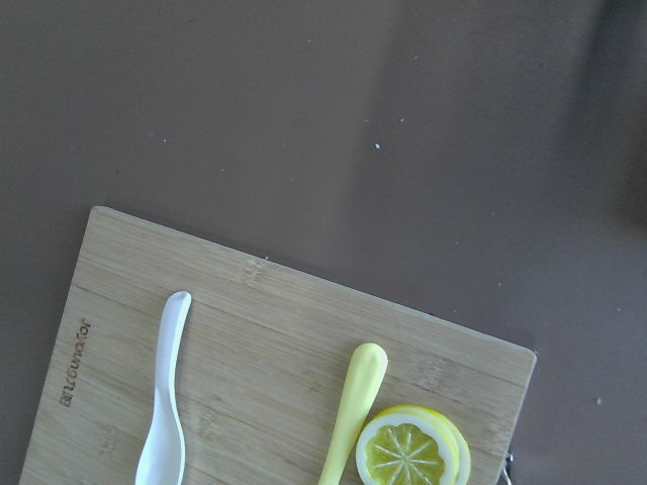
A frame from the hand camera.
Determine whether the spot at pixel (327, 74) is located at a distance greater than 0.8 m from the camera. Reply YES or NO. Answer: NO.
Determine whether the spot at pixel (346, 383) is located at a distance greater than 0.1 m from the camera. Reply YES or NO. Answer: YES.
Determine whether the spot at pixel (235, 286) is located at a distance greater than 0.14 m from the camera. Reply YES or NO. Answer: YES.
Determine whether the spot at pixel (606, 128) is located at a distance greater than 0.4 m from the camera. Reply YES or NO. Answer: NO.
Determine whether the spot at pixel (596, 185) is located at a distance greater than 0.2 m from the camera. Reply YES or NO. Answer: YES.
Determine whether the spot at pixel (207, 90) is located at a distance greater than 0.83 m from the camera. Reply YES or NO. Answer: NO.
